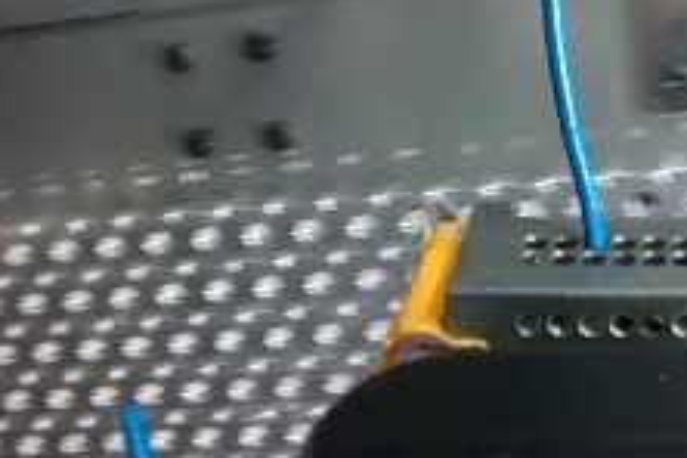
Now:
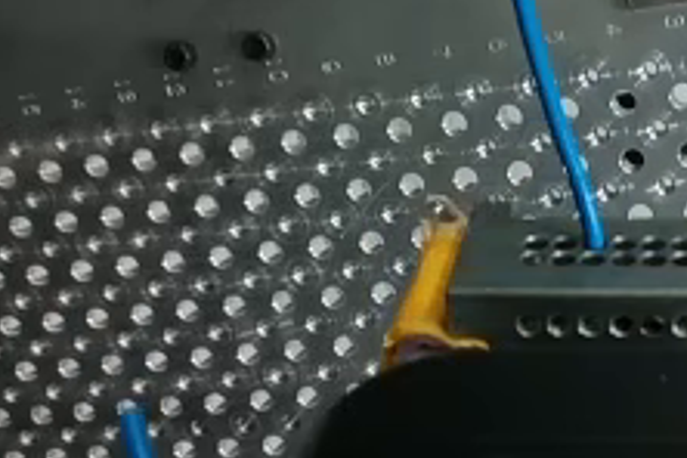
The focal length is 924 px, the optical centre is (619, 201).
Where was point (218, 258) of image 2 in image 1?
[226, 342]
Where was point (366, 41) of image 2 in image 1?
[389, 134]
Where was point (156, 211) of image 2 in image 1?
[163, 295]
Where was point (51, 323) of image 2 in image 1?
[55, 399]
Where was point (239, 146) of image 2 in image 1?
[254, 233]
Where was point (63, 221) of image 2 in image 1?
[72, 300]
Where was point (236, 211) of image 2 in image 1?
[248, 297]
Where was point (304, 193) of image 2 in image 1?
[321, 280]
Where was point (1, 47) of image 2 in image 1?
[18, 127]
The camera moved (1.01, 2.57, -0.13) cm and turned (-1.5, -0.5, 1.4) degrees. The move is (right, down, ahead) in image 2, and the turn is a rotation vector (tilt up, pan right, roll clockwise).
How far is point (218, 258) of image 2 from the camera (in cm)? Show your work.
Match in image 1: (226, 342)
Lens distortion: small
Corrected for the turn = (226, 342) rotated by (1.5, 0.5, -1.4) degrees = (240, 326)
Disparity in y = 326 - 258 = 68 px
Pixels from centre = 326 - 201 = 125 px
Depth = (focal length * move down - pixels from centre * move ahead) / disparity = (924 * 2.57 - 125 * (-0.13)) / 68 = (2374.68 - (-16.25)) / 68 = 2390.93 / 68 = 35.2 cm
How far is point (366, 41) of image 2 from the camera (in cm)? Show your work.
Match in image 1: (389, 134)
Lens distortion: small
Corrected for the turn = (389, 134) rotated by (1.5, 0.5, -1.4) degrees = (395, 115)
Disparity in y = 115 - 41 = 74 px
Pixels from centre = 115 - 201 = -86 px
Depth = (focal length * move down - pixels from centre * move ahead) / disparity = (924 * 2.57 - (-86) * (-0.13)) / 74 = (2374.68 - 11.18) / 74 = 2363.5 / 74 = 31.9 cm
